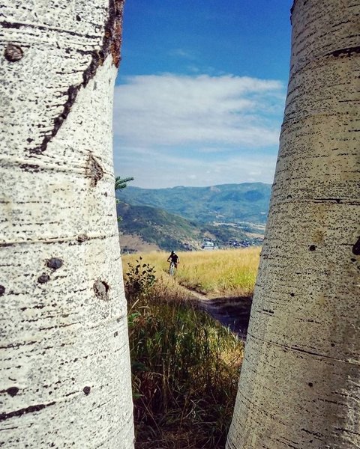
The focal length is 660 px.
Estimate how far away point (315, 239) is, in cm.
127.4
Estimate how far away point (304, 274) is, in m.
1.277
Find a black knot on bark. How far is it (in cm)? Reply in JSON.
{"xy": [94, 170], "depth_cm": 118.2}
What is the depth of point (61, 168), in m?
1.168
